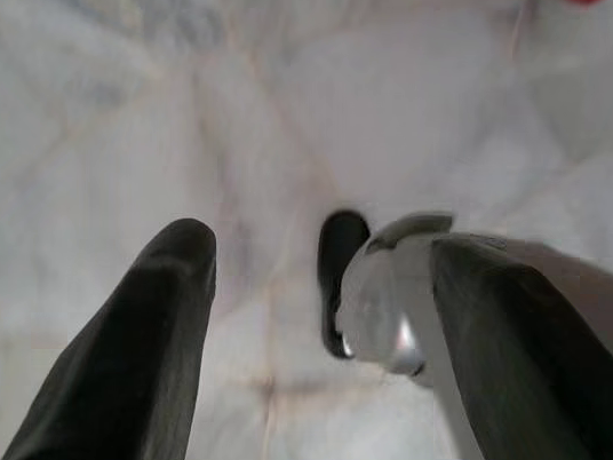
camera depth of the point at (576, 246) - 645 millimeters.
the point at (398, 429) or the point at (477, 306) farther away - The point at (398, 429).
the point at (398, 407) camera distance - 641 millimeters.
